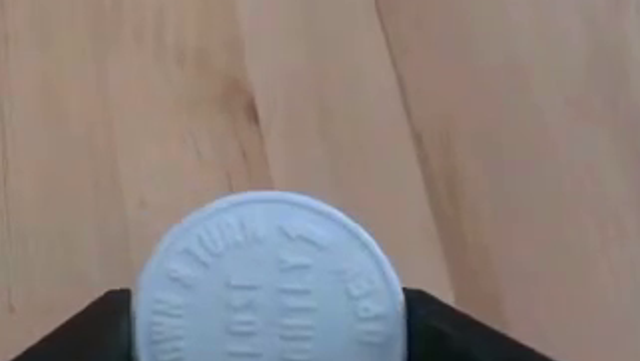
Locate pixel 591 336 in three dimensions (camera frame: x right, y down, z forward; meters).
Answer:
(0.078, 0.046, 0.203)

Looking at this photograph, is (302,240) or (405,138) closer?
(302,240)

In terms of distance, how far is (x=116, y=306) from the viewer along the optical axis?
0.305ft

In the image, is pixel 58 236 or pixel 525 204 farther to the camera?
pixel 525 204

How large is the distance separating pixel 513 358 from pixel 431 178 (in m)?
0.13

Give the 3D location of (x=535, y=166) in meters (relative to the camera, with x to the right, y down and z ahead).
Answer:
(0.066, -0.004, 0.216)

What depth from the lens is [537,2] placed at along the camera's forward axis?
0.23 m

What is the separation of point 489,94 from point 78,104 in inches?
5.22

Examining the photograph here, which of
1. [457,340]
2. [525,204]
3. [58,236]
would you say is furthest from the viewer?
[525,204]

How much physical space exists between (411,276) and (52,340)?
0.14 m

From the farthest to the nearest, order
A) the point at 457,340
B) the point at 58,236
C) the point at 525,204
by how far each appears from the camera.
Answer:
1. the point at 525,204
2. the point at 58,236
3. the point at 457,340

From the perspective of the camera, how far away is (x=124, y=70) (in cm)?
20.6

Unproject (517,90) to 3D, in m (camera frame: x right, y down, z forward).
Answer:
(0.062, -0.029, 0.223)

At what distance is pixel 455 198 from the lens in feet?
0.69

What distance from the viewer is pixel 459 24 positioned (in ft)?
0.74

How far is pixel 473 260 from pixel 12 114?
0.496 feet

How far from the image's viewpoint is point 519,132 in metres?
0.22

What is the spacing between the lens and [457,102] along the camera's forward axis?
219 mm

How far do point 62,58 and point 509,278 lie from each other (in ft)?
0.51

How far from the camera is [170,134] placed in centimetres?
20.2

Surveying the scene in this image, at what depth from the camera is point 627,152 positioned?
0.727 ft

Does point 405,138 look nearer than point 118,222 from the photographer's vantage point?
No
